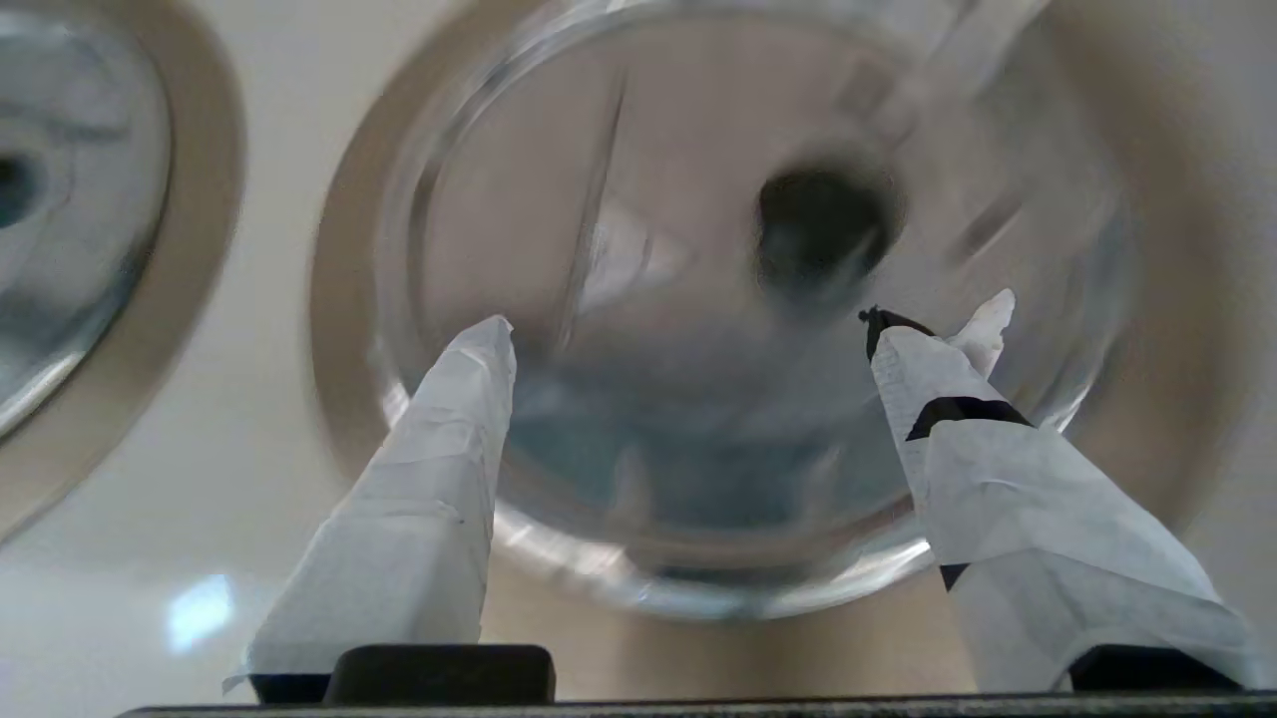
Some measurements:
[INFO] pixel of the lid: <699, 250>
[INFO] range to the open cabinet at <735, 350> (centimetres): no open cabinet in view
